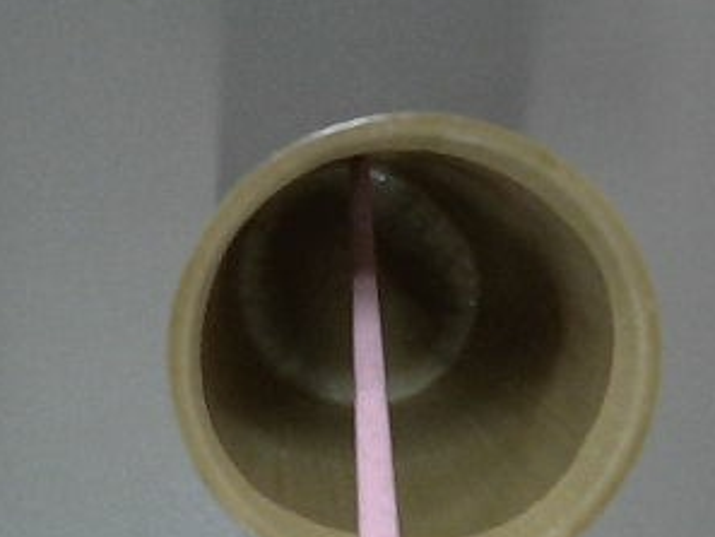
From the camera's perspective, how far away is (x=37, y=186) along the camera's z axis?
30.2 centimetres

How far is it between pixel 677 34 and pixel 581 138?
3.8cm

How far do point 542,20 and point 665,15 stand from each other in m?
0.034

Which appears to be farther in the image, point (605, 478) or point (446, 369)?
point (446, 369)

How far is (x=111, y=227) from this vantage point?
0.304 metres

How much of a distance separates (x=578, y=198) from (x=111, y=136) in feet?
0.512

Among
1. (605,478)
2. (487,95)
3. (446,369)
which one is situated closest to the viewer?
(605,478)

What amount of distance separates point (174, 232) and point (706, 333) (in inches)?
6.04

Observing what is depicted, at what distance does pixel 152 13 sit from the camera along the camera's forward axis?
0.985 ft

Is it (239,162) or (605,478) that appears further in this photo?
(239,162)

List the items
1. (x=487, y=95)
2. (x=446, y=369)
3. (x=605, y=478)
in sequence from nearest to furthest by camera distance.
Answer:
1. (x=605, y=478)
2. (x=446, y=369)
3. (x=487, y=95)

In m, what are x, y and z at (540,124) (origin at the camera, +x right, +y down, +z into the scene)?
(0.050, -0.040, 0.313)

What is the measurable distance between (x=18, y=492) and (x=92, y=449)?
25 millimetres

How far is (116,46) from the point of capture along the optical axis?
30.0 centimetres

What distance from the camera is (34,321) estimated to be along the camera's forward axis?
305 millimetres

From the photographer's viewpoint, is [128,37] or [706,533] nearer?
[128,37]

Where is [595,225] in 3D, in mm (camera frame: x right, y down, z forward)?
(40, -7, 189)

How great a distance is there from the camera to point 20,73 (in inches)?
11.75

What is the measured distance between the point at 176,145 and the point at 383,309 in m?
0.072

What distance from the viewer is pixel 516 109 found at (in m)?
0.312

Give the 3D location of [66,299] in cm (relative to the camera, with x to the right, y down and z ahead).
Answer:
(-8.1, 0.9, 30.5)

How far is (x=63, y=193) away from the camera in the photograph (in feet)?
0.992

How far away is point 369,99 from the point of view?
308mm
